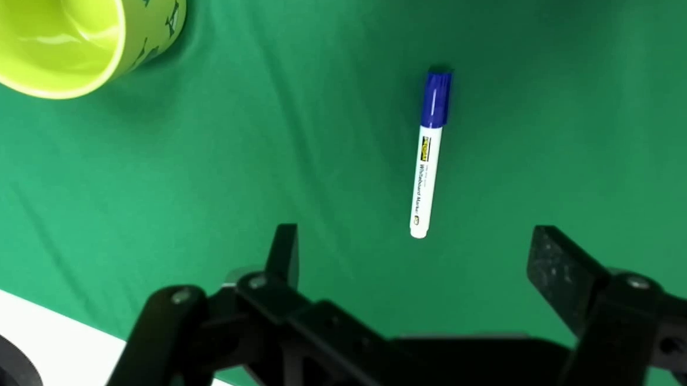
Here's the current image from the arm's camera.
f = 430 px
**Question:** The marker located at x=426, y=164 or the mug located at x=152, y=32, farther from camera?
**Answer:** That's the marker.

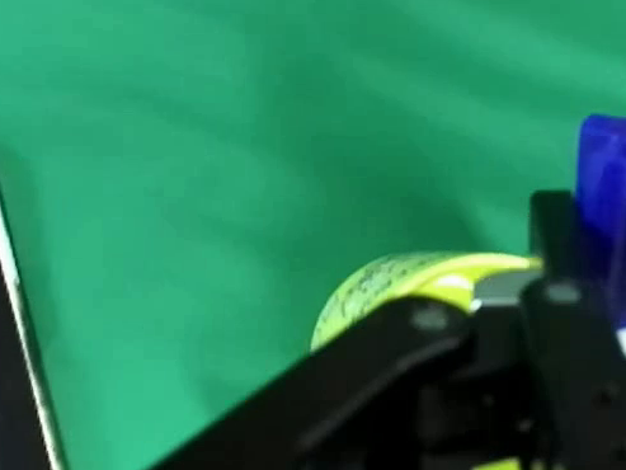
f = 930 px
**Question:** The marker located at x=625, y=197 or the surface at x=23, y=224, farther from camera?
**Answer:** That's the surface at x=23, y=224.

